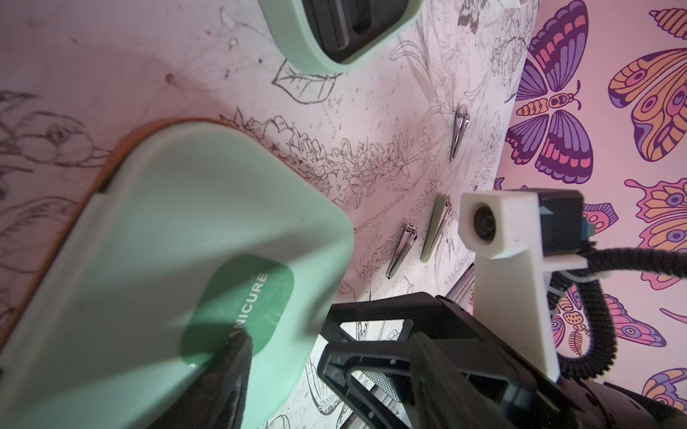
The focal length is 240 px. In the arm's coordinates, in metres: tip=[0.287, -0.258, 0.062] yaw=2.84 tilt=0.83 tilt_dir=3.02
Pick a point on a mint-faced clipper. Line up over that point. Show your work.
Mint-faced clipper: at (437, 230)
Going straight down, the gripper lands at: (295, 317)
Gap right in the picture ≈ 0.228 m
Gap up in the picture ≈ -0.039 m (measured parallel to the ground, though from here the point appears above the landing spot)
Picture right, in the arm's axes = (cos(yaw), sin(yaw)) = (cos(2.84), sin(2.84)) = (-0.955, 0.297)
Picture up, in the arm's axes = (-sin(yaw), cos(yaw)) = (-0.297, -0.955)
Move = gap right × picture right + gap up × picture up = 0.228 × (-0.955, 0.297) + (-0.039) × (-0.297, -0.955) = (-0.206, 0.105) m
Target = tip + move = (0.287, -0.258) + (-0.206, 0.105) = (0.081, -0.153) m
Distance to move = √((-0.206)² + 0.105²) = 0.231 m
Already lined up (within 0.02 m)? 0.231 ≥ 0.02, so no
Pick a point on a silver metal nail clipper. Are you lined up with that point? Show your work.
Silver metal nail clipper: at (403, 251)
Going straight down, the gripper lands at: (295, 317)
Gap right in the picture ≈ 0.148 m
Gap up in the picture ≈ -0.035 m (measured parallel to the ground, though from here the point appears above the landing spot)
Picture right, in the arm's axes = (cos(yaw), sin(yaw)) = (cos(2.84), sin(2.84)) = (-0.955, 0.297)
Picture up, in the arm's axes = (-sin(yaw), cos(yaw)) = (-0.297, -0.955)
Move = gap right × picture right + gap up × picture up = 0.148 × (-0.955, 0.297) + (-0.035) × (-0.297, -0.955) = (-0.131, 0.077) m
Target = tip + move = (0.287, -0.258) + (-0.131, 0.077) = (0.156, -0.181) m
Distance to move = √((-0.131)² + 0.077²) = 0.152 m
Lined up (within 0.02 m)? 0.152 ≥ 0.02, so no
